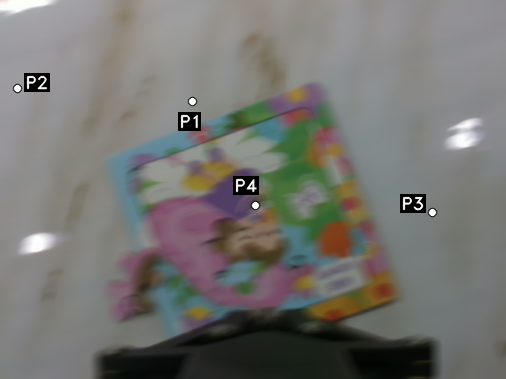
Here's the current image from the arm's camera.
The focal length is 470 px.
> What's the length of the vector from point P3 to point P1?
17.4 cm
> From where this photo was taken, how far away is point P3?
30.5 cm
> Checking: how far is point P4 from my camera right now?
30.9 cm
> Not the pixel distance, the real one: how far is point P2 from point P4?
17.8 cm
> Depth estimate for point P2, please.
32.6 cm
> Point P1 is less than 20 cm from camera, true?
no
